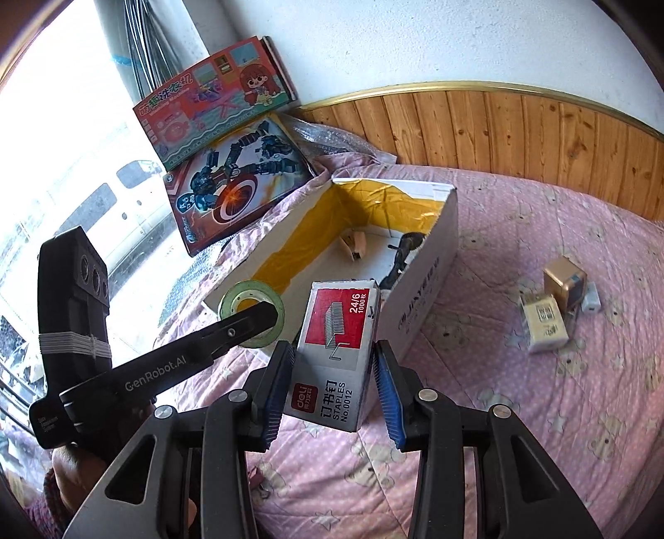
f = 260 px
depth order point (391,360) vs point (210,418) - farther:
Point (391,360)
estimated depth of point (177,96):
21in
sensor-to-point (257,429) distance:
3in
